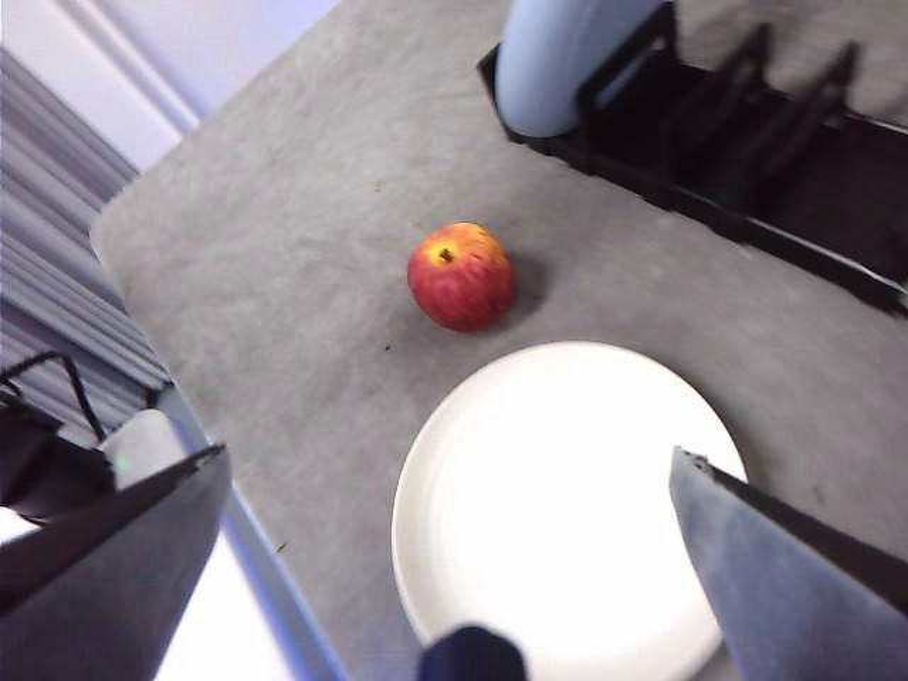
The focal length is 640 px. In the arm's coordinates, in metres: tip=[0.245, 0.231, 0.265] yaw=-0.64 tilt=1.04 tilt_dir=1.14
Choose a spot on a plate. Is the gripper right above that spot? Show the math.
Plate: at (568, 510)
Spot straight below the gripper: (625, 665)
Offset right in the picture ≈ -0.021 m
Offset up in the picture ≈ 0.083 m
Picture right, in the arm's axes = (cos(yaw), sin(yaw)) = (cos(-0.64), sin(-0.64)) = (0.802, -0.597)
Picture up, in the arm's axes = (-sin(yaw), cos(yaw)) = (0.597, 0.802)
Move = offset right · picture right + offset up · picture up = -0.021 · (0.802, -0.597) + 0.083 · (0.597, 0.802) = (0.033, 0.079) m
Goal = tip + move = (0.245, 0.231) + (0.033, 0.079) = (0.278, 0.310) m
Length of the move = √(0.033² + 0.079²) = 0.086 m
Lined up (within 0.02 m)? 0.086 ≥ 0.02, so no
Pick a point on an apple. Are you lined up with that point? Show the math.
Apple: at (463, 275)
Spot straight below the gripper: (625, 665)
Offset right in the picture ≈ -0.065 m
Offset up in the picture ≈ 0.226 m
Picture right, in the arm's axes = (cos(yaw), sin(yaw)) = (cos(-0.64), sin(-0.64)) = (0.802, -0.597)
Picture up, in the arm's axes = (-sin(yaw), cos(yaw)) = (0.597, 0.802)
Move = offset right · picture right + offset up · picture up = -0.065 · (0.802, -0.597) + 0.226 · (0.597, 0.802) = (0.083, 0.220) m
Goal = tip + move = (0.245, 0.231) + (0.083, 0.220) = (0.328, 0.451) m
Length of the move = √(0.083² + 0.220²) = 0.235 m
Lined up (within 0.02 m)? 0.235 ≥ 0.02, so no
